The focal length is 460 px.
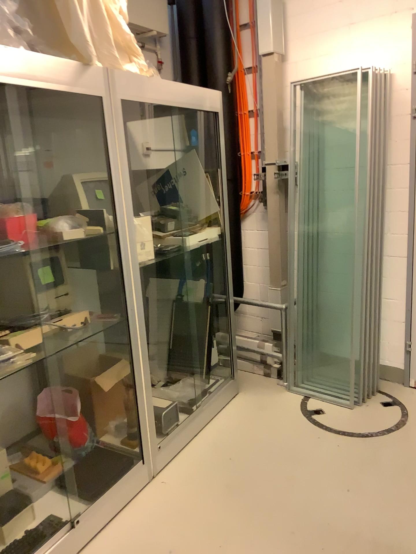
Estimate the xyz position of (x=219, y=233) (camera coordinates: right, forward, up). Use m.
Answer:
(0.08, 3.03, 0.24)

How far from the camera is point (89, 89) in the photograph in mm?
1897

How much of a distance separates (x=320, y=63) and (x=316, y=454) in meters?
2.45

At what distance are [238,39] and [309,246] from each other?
1.63 meters

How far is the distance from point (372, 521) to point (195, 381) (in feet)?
4.72

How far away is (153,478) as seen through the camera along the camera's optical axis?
2371 mm

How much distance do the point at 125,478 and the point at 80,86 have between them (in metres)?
1.78

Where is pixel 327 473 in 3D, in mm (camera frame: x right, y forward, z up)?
(600, 2305, -1015)

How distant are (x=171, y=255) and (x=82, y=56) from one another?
1458 mm

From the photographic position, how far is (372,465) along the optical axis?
234 centimetres

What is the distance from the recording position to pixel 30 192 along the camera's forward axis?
244cm

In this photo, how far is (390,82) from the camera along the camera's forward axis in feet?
9.25

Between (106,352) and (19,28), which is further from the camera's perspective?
(106,352)

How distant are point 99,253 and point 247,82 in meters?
1.92

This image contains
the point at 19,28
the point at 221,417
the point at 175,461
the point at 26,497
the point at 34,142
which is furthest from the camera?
the point at 221,417

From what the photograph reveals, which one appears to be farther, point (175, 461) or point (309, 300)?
point (309, 300)

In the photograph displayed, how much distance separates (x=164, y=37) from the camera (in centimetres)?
338

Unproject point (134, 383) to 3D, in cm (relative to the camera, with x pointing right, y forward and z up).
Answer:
(-36, 228, -55)

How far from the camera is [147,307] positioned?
3326 mm

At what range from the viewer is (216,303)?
10.8 feet

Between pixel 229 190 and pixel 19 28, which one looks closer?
pixel 19 28

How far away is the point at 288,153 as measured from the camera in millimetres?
3279

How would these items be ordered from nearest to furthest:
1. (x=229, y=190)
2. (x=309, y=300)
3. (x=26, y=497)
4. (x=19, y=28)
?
1. (x=19, y=28)
2. (x=26, y=497)
3. (x=309, y=300)
4. (x=229, y=190)
